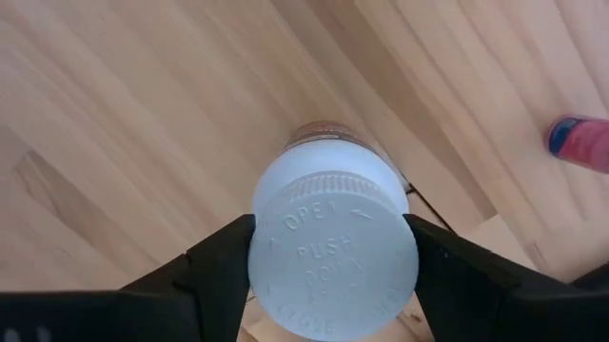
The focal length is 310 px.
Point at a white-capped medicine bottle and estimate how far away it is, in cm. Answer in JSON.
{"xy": [331, 253], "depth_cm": 8.9}
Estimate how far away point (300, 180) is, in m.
0.098
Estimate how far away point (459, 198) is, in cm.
28.5
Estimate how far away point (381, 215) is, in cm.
8.7
